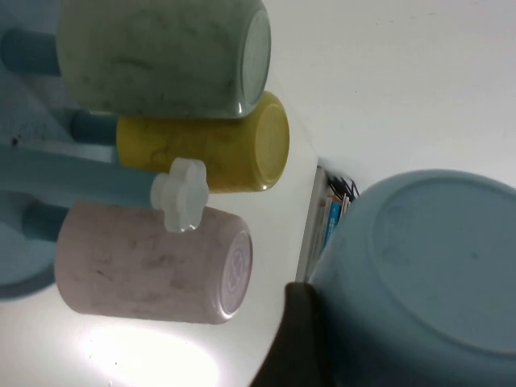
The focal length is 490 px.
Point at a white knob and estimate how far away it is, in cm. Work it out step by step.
Position in the image: (180, 193)
Endpoints: (179, 158), (179, 231)
Span in the image = 231 - 158 = 73 px
True span ≈ 3.0 cm
Depth = focal length * true span / span in the image = 490 * 3.0 / 73 = 20.1 cm
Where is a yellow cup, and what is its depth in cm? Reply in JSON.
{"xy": [244, 152], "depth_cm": 26.0}
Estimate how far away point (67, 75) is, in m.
0.229
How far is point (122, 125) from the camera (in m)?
0.284
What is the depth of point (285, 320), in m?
0.098
